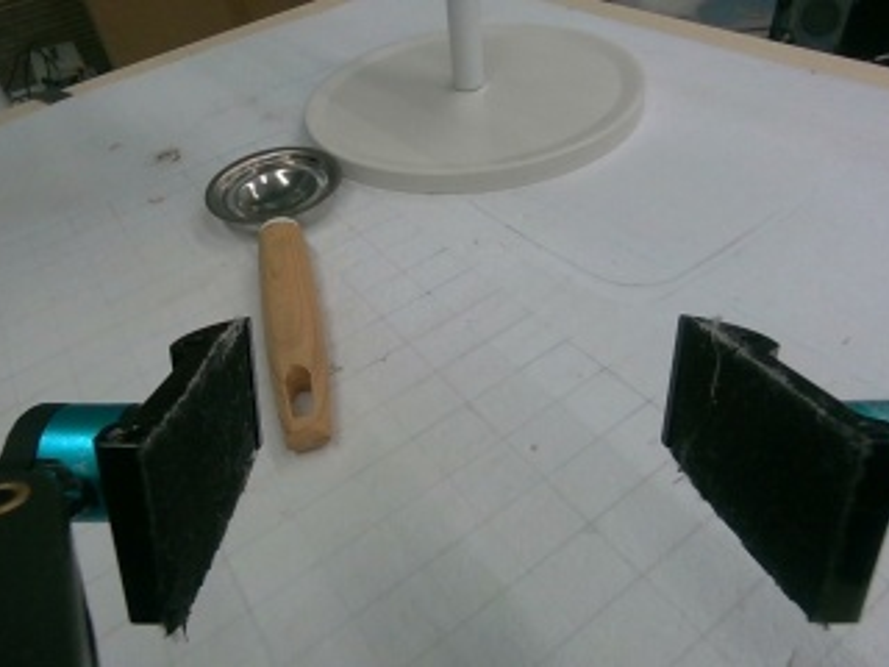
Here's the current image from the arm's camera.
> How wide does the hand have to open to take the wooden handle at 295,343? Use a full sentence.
From the image, the width of the wooden handle at 295,343 is estimated at 22 millimeters.
